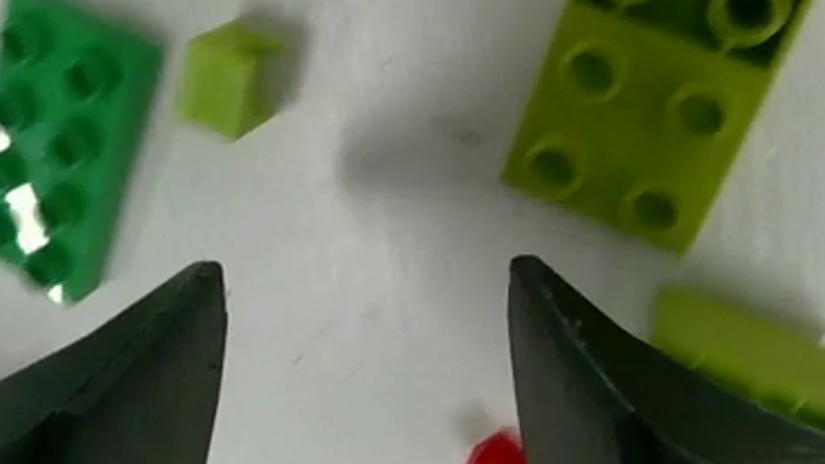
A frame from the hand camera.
left/right shift for the green brick located at <672, 41>	Right 4.4 cm
